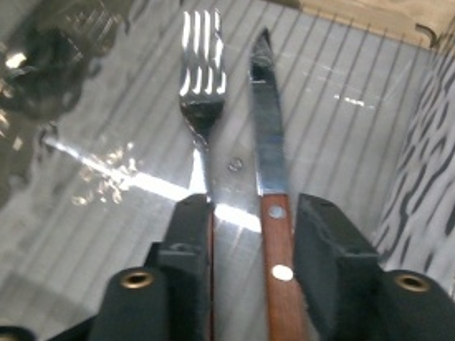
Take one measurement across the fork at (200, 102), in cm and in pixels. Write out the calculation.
True size ~ 2.3 cm
Endpoints: (180, 102), (223, 104)
Size in pixels = sqrt((223 - 180)**2 + (104 - 102)**2) = 43 px
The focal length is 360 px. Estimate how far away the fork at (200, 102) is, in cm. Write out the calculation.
Depth = focal length * true size / size in pixels = 360 * 2.3 / 43 = 19.3 cm
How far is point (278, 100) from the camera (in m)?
0.194
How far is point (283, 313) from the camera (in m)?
0.145
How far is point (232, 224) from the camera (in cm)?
17.3
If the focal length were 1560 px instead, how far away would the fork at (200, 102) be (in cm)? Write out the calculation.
Depth = focal length * true size / size in pixels = 1560 * 2.3 / 43 = 83.4 cm
